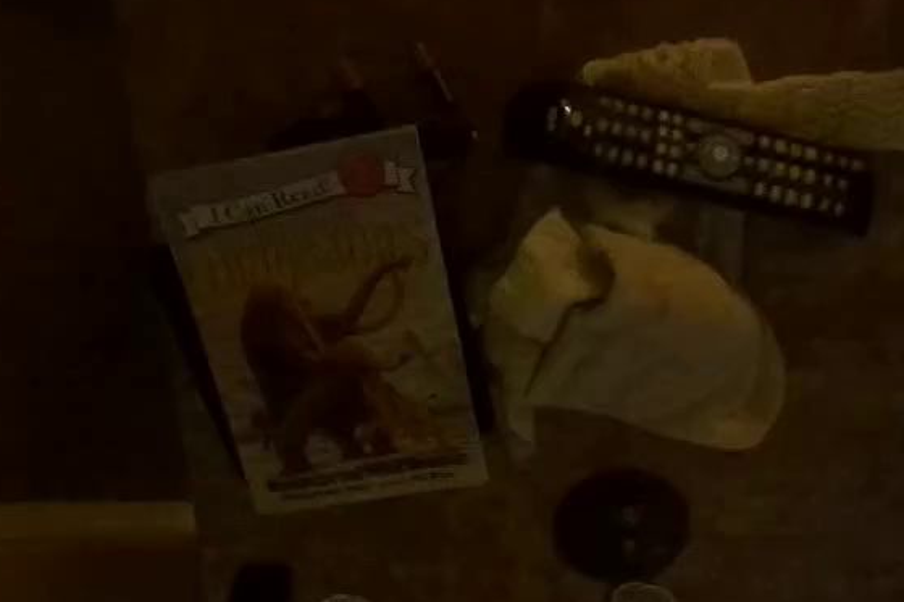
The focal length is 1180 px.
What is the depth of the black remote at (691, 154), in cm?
68.4
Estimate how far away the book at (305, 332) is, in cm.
70.7
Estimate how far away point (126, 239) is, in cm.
131.2
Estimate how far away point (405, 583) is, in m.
0.86
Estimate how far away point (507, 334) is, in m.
0.69
